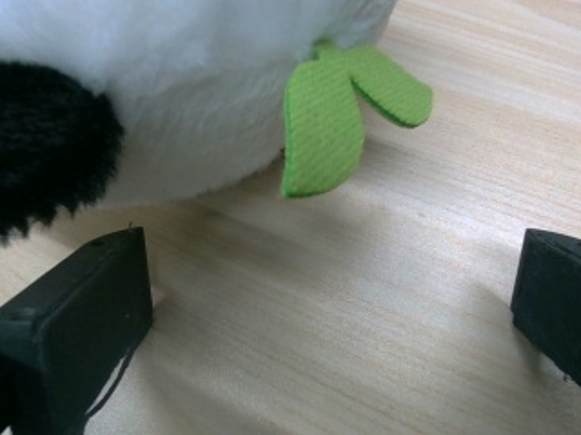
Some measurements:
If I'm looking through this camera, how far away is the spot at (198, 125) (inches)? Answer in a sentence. As far as I can tell, the spot at (198, 125) is 3 inches from the camera.
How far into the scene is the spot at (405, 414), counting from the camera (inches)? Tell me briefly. The spot at (405, 414) sits 4 inches from the camera.
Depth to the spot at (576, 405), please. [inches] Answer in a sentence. In this image, the depth of the spot at (576, 405) is roughly 4 inches.
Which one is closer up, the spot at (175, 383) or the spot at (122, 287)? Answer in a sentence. Depth-wise, of the spot at (175, 383) and the spot at (122, 287), the nearer is the spot at (122, 287).
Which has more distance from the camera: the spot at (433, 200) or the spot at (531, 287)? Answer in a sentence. As for the spot at (531, 287) and the spot at (433, 200), the farther away is the spot at (433, 200).
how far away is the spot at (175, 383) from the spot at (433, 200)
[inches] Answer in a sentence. The spot at (175, 383) lies at a distance from the spot at (433, 200) of about 3 inches.
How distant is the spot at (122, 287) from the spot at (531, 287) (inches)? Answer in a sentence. The distance separating the spot at (531, 287) and the spot at (122, 287) is roughly 3 inches.
